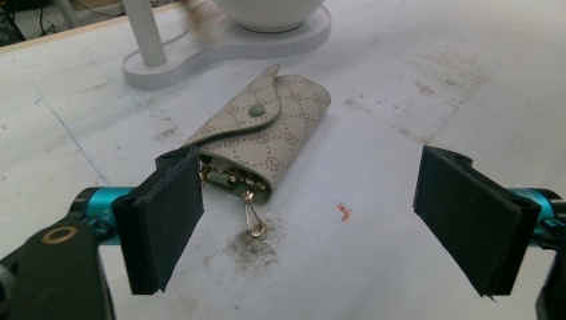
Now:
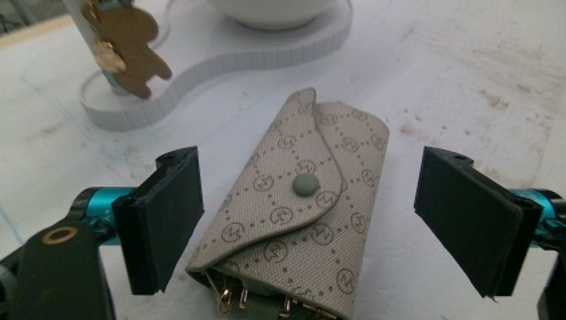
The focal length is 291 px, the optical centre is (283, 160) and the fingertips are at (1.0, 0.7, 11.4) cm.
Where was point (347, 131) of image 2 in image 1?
[296, 90]
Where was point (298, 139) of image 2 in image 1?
[260, 89]
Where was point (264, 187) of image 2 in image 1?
[232, 112]
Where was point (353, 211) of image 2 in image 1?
[286, 131]
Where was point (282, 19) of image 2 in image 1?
[273, 23]
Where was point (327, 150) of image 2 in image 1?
[276, 95]
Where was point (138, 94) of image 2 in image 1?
[161, 65]
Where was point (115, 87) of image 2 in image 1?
[146, 59]
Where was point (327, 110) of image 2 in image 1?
[286, 77]
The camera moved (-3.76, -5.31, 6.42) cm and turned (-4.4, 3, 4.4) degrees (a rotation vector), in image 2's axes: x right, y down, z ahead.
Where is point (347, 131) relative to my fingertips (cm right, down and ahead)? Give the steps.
Match in image 1: (296, 90)
Lens distortion: small
Corrected for the turn = (296, 90) rotated by (4.4, -3, -4.4) degrees = (274, 66)
Disparity in x = 274 - 347 = -73 px
Pixels from centre = 274 - 283 = -9 px
Depth = (focal length × move right - pixels from centre × move ahead) / disparity = (291 × (-3.76) - (-9) × 6.42) / (-73) = (-1094.16 - (-57.78)) / (-73) = -1036.38 / (-73) = 14.2 cm
Right of the camera = (x - centre x) × depth / focal length = (347 - 283) × 14.2 / 291 = 3.1 cm
Down from the camera = (y - centre y) × depth / focal length = (131 - 160) × 14.2 / 291 = -1.4 cm
Offset = (right, down, depth) - fingertips = (3.1, -1.4, 14.2) - (1.0, 0.7, 11.4) = (2.1, -2.1, 2.8) cm
Between the fingers? no
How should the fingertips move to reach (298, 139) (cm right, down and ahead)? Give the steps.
Match in image 1: (260, 89)
Lens distortion: small
Corrected for the turn = (260, 89) rotated by (4.4, -3, -4.4) degrees = (237, 67)
Disparity in y = 67 - 139 = -72 px
Pixels from centre = 67 - 160 = -93 px
Depth = (focal length × move down - pixels from centre × move ahead) / disparity = (291 × (-5.31) - (-93) × 6.42) / (-72) = (-1545.21 - (-597.06)) / (-72) = -948.15 / (-72) = 13.2 cm
Right of the camera = (x - centre x) × depth / focal length = (298 - 283) × 13.2 / 291 = 0.7 cm
Down from the camera = (y - centre y) × depth / focal length = (139 - 160) × 13.2 / 291 = -1.0 cm
Offset = (right, down, depth) - fingertips = (0.7, -1.0, 13.2) - (1.0, 0.7, 11.4) = (-0.3, -1.7, 1.8) cm
Between the fingers? no
